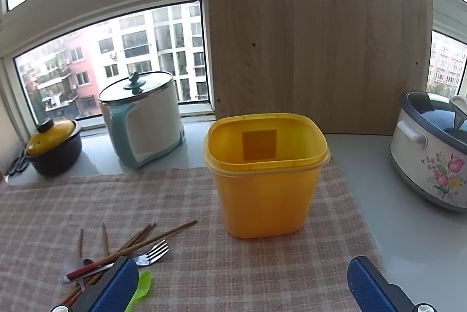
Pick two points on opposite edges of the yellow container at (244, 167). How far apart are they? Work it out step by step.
True span ≈ 17.1 cm
Edge pixels: (263, 114), (275, 235)
Apparent span = √((275 − 263)² + (235 − 114)²) = 122 px
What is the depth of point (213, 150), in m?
0.316
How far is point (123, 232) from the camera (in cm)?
36.5
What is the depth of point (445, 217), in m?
0.363
